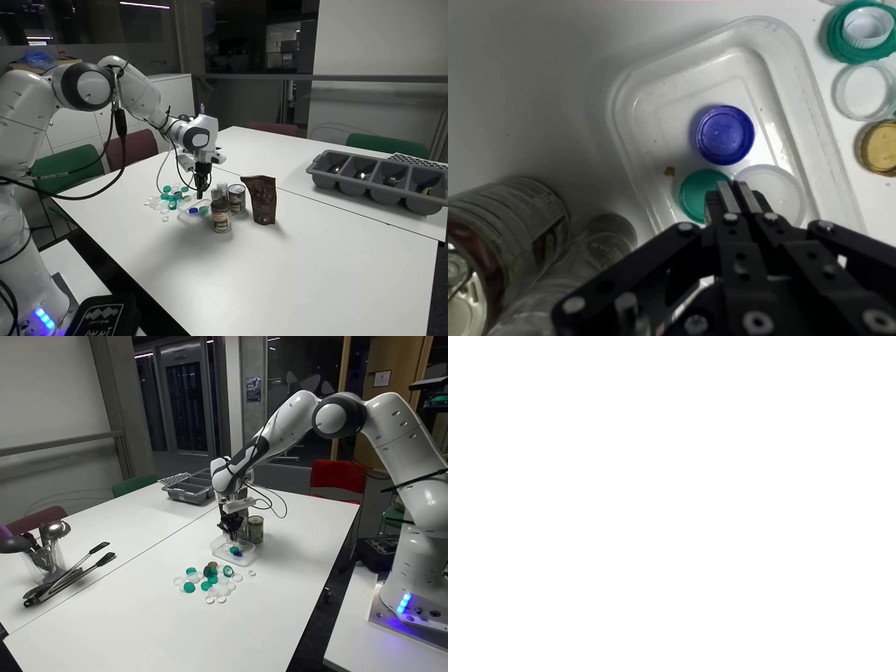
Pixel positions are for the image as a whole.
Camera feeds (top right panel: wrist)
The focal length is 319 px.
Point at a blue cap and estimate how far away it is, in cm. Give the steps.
Pixel: (724, 136)
Edge pixels: (725, 105), (725, 165)
Size in pixels = 165 - 105 = 60 px
Real size: about 4.1 cm
Distance = focal length * real size / size in pixels = 319 * 4.1 / 60 = 21.8 cm
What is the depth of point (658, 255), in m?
0.104
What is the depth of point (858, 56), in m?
0.204
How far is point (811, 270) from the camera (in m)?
0.088
